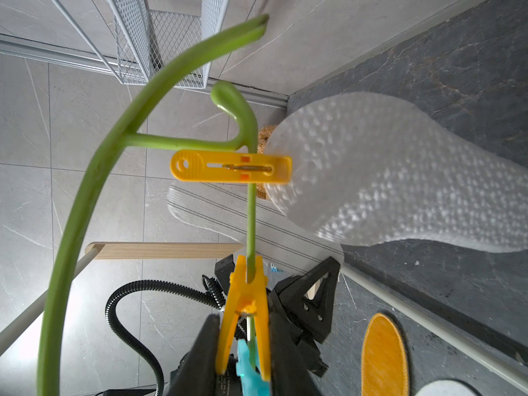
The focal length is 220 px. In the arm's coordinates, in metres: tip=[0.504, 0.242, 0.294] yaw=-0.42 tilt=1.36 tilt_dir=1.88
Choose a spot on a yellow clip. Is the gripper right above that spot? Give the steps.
Yellow clip: at (243, 308)
Spot straight below the gripper: (254, 324)
Error right in the image ≈ -0.002 m
Error up in the image ≈ 0.005 m
Image right, in the arm's axes = (cos(yaw), sin(yaw)) = (cos(-0.42), sin(-0.42)) = (0.913, -0.408)
Image up, in the arm's axes = (-sin(yaw), cos(yaw)) = (0.408, 0.913)
Move = error right × image right + error up × image up = -0.002 × (0.913, -0.408) + 0.005 × (0.408, 0.913) = (0.000, 0.005) m
New position = tip + move = (0.504, 0.242) + (0.000, 0.005) = (0.504, 0.247) m
Distance to move = √(0.000² + 0.005²) = 0.005 m
Lined up (within 0.02 m)? 0.005 < 0.02, so yes
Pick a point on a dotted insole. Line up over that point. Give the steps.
Dotted insole: at (404, 178)
Spot straight below the gripper: (254, 324)
Error right in the image ≈ 0.019 m
Error up in the image ≈ 0.069 m
Image right, in the arm's axes = (cos(yaw), sin(yaw)) = (cos(-0.42), sin(-0.42)) = (0.913, -0.408)
Image up, in the arm's axes = (-sin(yaw), cos(yaw)) = (0.408, 0.913)
Move = error right × image right + error up × image up = 0.019 × (0.913, -0.408) + 0.069 × (0.408, 0.913) = (0.045, 0.055) m
New position = tip + move = (0.504, 0.242) + (0.045, 0.055) = (0.549, 0.297) m
Distance to move = √(0.045² + 0.055²) = 0.071 m
Lined up before moving (within 0.02 m)? 0.071 ≥ 0.02, so no
